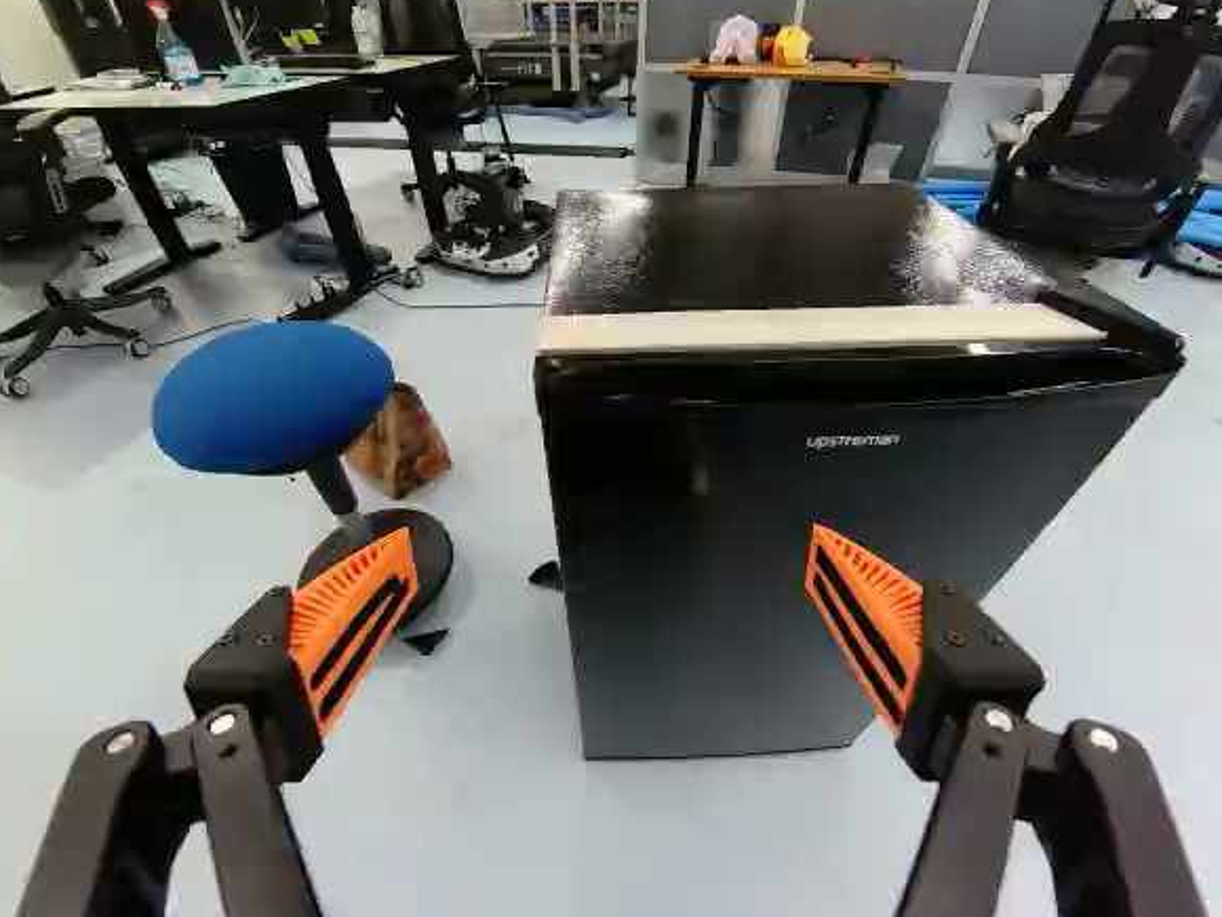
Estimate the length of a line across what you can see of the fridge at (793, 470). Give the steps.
Actual size: about 44.9 cm
Edge pixels: (548, 476), (1100, 463)
Apparent size = sqrt((1100 - 548)^2 + (476 - 463)^2) = 552 px
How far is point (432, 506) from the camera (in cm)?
127.5
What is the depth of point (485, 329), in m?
1.938
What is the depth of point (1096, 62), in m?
1.320
